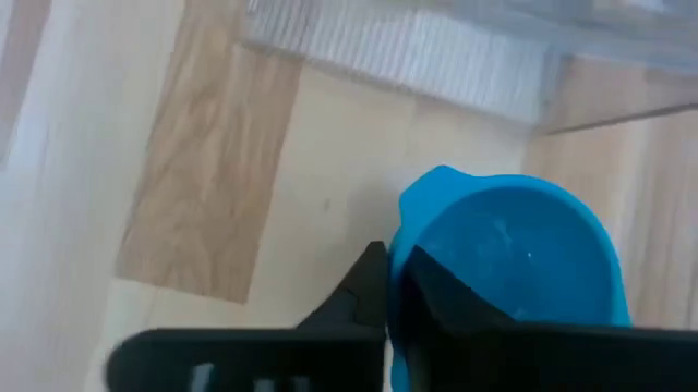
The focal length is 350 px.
Who is nearer to the camera, the point at (567, 225) or the point at (644, 194)?
the point at (567, 225)

Is the distance from the camera to the point at (495, 261) greater than the distance to the point at (556, 37)? Answer yes or no.
no

Check whether the distance from the camera to the point at (60, 97) is below 28cm. Answer yes or no.
yes

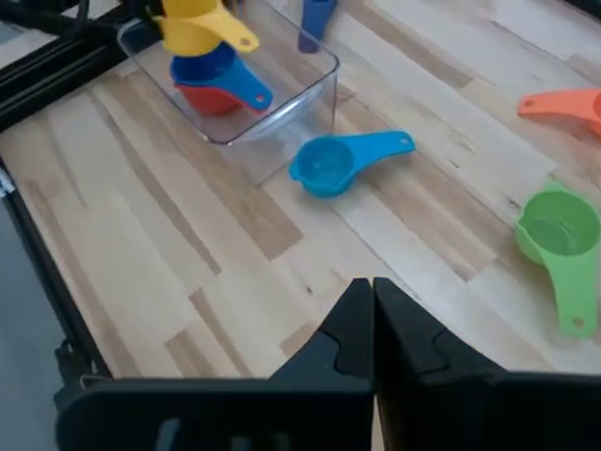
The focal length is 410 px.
Who is nearer to the camera, the point at (262, 353) or the point at (79, 249)?
the point at (262, 353)

Is the distance from the camera to the point at (89, 351) greater than the distance to the point at (189, 125)? Answer yes or no.
no

Check whether the distance from the camera to the point at (92, 82) is below 32cm. Answer yes or no.
no

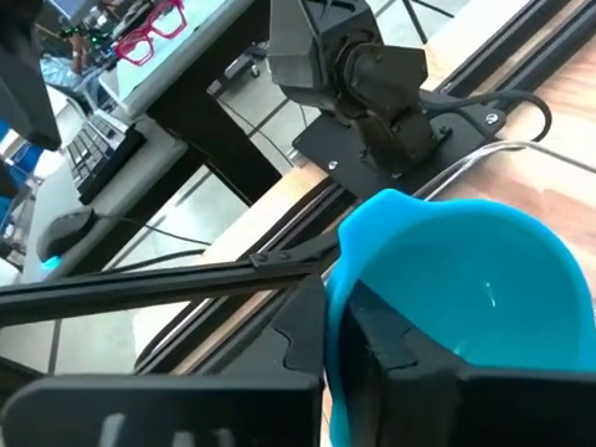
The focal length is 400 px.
Who is nearer to the camera, the point at (441, 225) or the point at (407, 165)?
the point at (441, 225)

Is the distance from the camera to the point at (366, 306) greater than the distance to the point at (27, 263)? Answer yes or no.
no

Check whether the distance from the camera to the point at (199, 44) is below 30cm. Answer yes or no.
no

